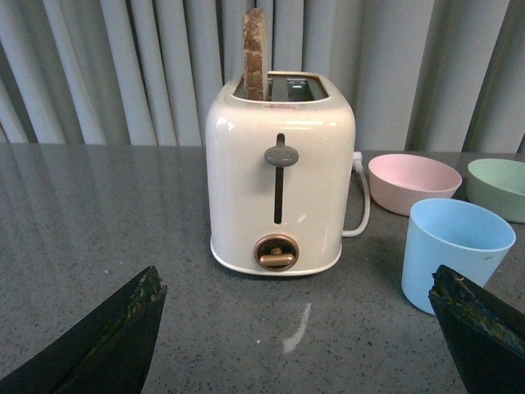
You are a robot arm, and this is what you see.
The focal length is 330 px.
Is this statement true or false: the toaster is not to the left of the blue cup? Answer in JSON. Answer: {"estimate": "false"}
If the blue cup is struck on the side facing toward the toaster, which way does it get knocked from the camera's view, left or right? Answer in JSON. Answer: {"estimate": "right"}
